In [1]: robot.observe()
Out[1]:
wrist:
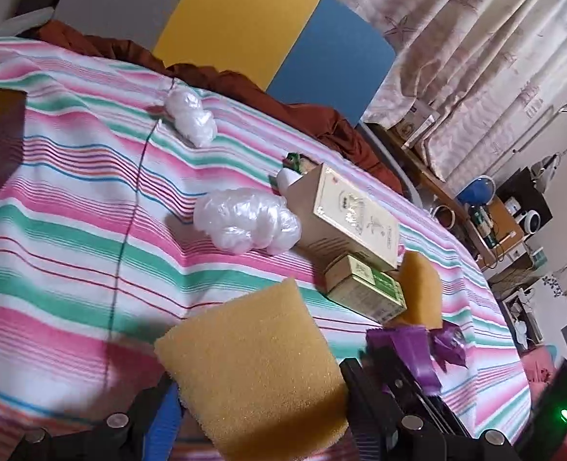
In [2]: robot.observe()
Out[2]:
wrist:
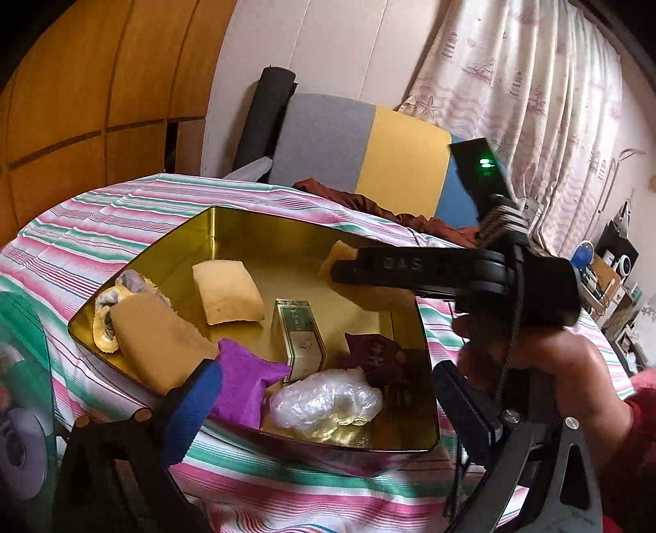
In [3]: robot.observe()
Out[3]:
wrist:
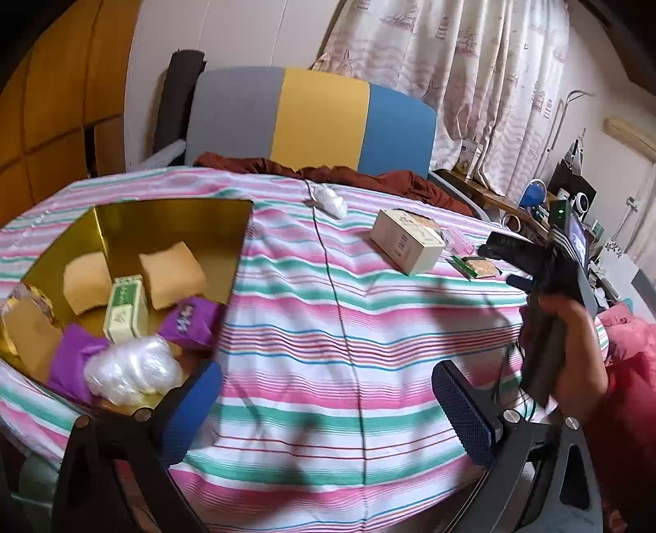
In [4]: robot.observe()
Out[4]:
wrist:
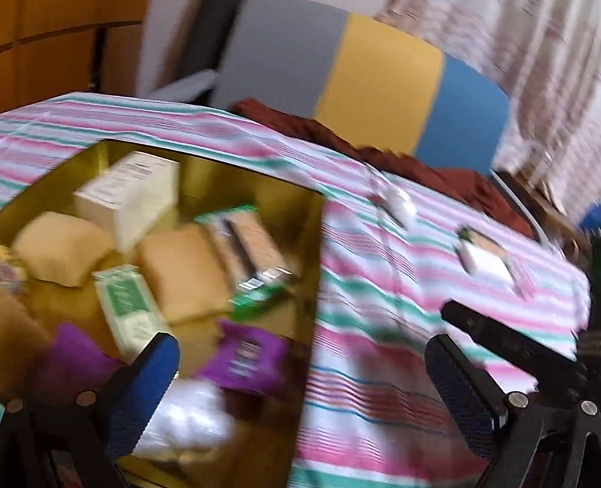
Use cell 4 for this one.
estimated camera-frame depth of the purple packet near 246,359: 6.3 in
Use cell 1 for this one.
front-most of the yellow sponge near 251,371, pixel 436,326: the yellow sponge near 251,371
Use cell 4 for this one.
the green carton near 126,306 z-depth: 6.2 in
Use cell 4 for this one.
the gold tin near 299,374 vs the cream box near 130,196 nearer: the gold tin
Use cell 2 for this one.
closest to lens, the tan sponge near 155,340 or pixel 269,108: the tan sponge near 155,340
